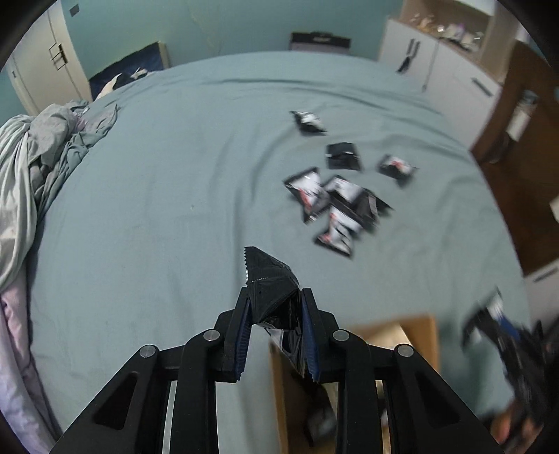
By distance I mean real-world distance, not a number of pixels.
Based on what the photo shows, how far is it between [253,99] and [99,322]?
1.727ft

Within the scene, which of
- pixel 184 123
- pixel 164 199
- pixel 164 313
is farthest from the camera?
pixel 184 123

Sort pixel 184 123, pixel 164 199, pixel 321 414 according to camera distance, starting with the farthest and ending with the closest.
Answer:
pixel 184 123 > pixel 164 199 > pixel 321 414

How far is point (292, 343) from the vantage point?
0.11 meters

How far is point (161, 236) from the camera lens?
28.0 centimetres

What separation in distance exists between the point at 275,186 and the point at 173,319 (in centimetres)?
23.3

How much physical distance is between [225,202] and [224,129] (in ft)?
0.56

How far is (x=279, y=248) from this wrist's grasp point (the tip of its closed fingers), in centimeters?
14.7

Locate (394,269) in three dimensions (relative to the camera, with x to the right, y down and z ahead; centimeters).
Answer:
(16.4, 4.3, 26.8)

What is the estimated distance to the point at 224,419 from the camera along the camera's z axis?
18.8cm

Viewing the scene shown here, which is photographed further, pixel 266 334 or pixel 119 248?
pixel 119 248

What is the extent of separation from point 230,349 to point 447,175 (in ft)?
1.64

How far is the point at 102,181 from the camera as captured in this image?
1.069 feet

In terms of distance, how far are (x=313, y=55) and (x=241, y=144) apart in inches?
22.29

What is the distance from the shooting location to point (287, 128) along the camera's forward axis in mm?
369

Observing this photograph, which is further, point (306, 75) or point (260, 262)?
point (306, 75)

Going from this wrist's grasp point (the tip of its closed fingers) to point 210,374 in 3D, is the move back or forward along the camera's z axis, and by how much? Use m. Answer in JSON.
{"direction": "back", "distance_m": 0.072}

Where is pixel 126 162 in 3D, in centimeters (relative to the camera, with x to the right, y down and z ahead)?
(-30.7, -15.6, 34.4)

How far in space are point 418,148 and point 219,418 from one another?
591 mm

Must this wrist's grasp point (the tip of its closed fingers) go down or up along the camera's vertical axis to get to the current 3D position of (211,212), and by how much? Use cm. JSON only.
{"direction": "up", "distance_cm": 7.1}

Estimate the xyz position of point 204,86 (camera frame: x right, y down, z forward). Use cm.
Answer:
(-19.5, -40.7, 45.2)

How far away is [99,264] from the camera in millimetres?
258

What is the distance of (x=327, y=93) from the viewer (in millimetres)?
432

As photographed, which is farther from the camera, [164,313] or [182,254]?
[182,254]

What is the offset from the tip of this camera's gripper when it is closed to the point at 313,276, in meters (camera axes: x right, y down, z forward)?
(0.045, 0.013, 0.133)

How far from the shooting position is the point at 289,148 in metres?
0.35

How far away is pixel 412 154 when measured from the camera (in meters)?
0.36
